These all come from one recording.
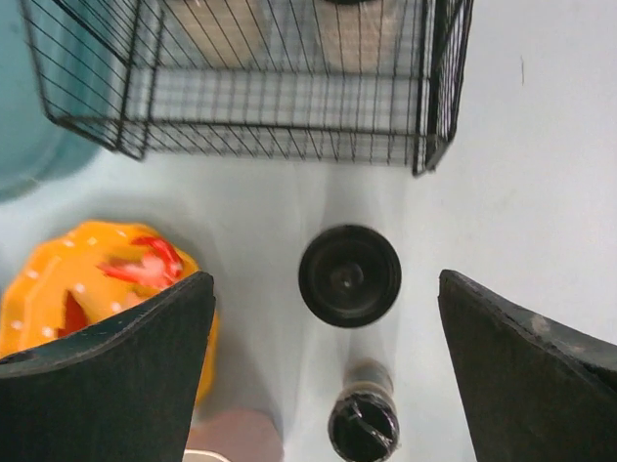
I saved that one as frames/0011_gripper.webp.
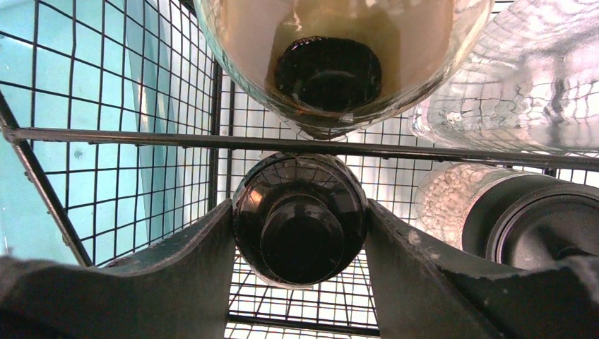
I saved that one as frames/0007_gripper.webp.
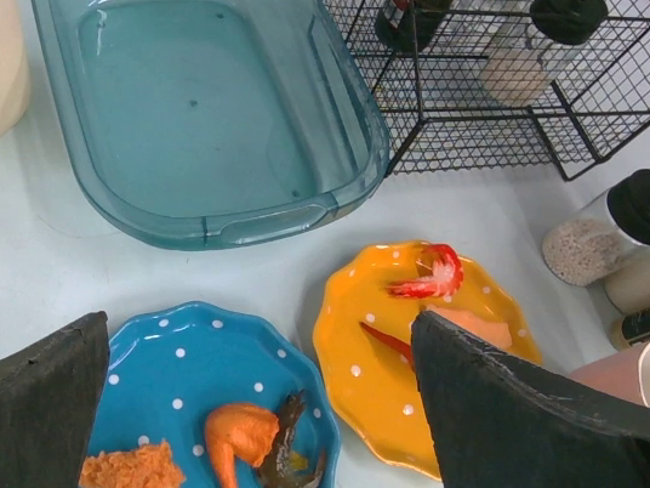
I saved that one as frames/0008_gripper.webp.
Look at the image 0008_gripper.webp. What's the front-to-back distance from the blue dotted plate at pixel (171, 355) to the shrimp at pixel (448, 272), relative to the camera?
about 91 millimeters

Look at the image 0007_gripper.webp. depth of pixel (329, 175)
about 115 millimeters

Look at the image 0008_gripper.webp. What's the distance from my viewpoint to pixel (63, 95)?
about 362 millimeters

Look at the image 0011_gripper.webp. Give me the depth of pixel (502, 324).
about 95 millimeters

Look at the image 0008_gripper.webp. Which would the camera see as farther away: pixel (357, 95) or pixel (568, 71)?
pixel (568, 71)

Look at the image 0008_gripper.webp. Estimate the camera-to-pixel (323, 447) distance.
about 373 millimeters

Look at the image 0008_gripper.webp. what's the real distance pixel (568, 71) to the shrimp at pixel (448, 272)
about 391 millimeters

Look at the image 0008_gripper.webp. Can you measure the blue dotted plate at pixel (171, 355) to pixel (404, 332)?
about 192 millimeters

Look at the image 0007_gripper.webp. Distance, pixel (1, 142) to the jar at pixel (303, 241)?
about 349 millimeters

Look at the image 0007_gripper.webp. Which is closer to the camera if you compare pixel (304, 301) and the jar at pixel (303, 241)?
the jar at pixel (303, 241)

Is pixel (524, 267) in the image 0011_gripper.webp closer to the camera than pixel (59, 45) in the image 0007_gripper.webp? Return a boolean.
false

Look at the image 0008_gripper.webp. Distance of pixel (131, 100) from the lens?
about 479 millimeters

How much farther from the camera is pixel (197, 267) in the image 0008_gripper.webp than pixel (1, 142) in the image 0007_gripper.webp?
133 millimeters

